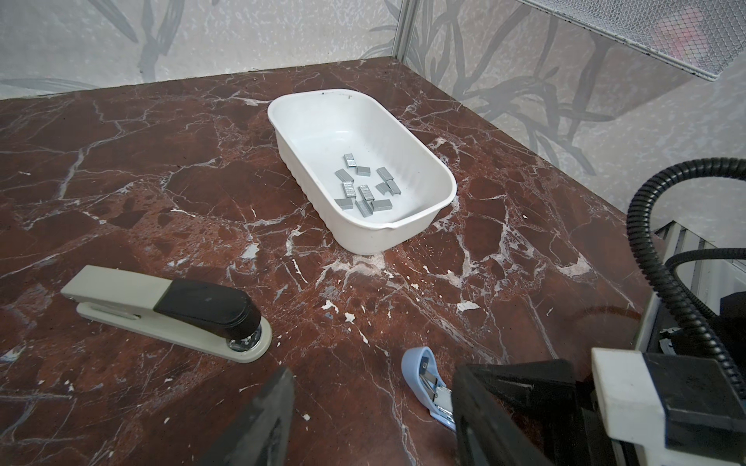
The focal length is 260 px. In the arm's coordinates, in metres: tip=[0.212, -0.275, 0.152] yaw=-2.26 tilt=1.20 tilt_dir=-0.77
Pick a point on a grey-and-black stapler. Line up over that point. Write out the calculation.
Grey-and-black stapler: at (161, 311)
Spot straight below the gripper: (332, 435)
Offset right in the image: about -0.128 m
Offset up in the image: about 0.060 m
Image right, in the arm's axes = (cos(yaw), sin(yaw)) = (cos(-2.26), sin(-2.26)) = (-0.636, -0.772)
Image up, in the arm's axes = (-sin(yaw), cos(yaw)) = (0.772, -0.636)
Move = offset right * image right + offset up * image up = -0.128 * (-0.636, -0.772) + 0.060 * (0.772, -0.636) = (0.128, 0.061) m
Target = tip + move = (0.212, -0.275) + (0.128, 0.061) = (0.340, -0.214) m
Length of the move = sqrt(0.128^2 + 0.061^2) = 0.142 m
Already lined up (within 0.02 m)? 0.142 >= 0.02, so no
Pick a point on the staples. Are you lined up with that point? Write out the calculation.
Staples: at (366, 192)
Spot straight below the gripper: (332, 435)
Offset right in the image: about 0.022 m
Offset up in the image: about 0.250 m
Image right, in the arm's axes = (cos(yaw), sin(yaw)) = (cos(-2.26), sin(-2.26)) = (-0.636, -0.772)
Image up, in the arm's axes = (-sin(yaw), cos(yaw)) = (0.772, -0.636)
Move = offset right * image right + offset up * image up = 0.022 * (-0.636, -0.772) + 0.250 * (0.772, -0.636) = (0.179, -0.176) m
Target = tip + move = (0.212, -0.275) + (0.179, -0.176) = (0.391, -0.451) m
Length of the move = sqrt(0.179^2 + (-0.176)^2) = 0.251 m
Lined up (within 0.02 m)? 0.251 >= 0.02, so no
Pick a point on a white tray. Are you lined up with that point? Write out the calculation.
White tray: at (363, 238)
Spot straight below the gripper: (332, 435)
Offset right in the image: about 0.014 m
Offset up in the image: about 0.148 m
Image right, in the arm's axes = (cos(yaw), sin(yaw)) = (cos(-2.26), sin(-2.26)) = (-0.636, -0.772)
Image up, in the arm's axes = (-sin(yaw), cos(yaw)) = (0.772, -0.636)
Move = offset right * image right + offset up * image up = 0.014 * (-0.636, -0.772) + 0.148 * (0.772, -0.636) = (0.105, -0.105) m
Target = tip + move = (0.212, -0.275) + (0.105, -0.105) = (0.317, -0.380) m
Length of the move = sqrt(0.105^2 + (-0.105)^2) = 0.148 m
Lined up (within 0.02 m)? 0.148 >= 0.02, so no
